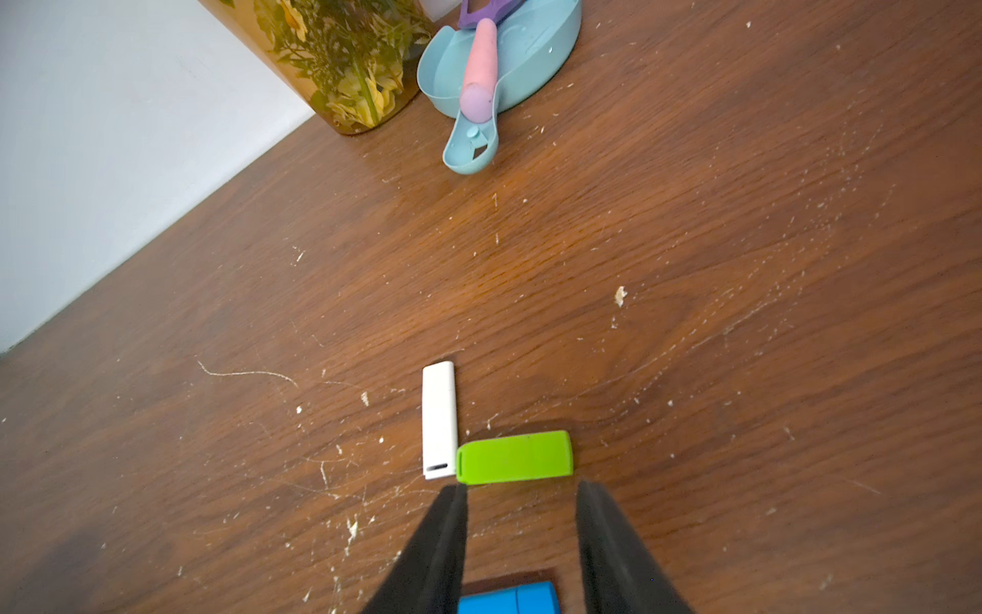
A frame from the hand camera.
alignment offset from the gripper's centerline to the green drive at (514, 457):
Right: 3 mm / down: 46 mm
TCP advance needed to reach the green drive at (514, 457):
56 mm
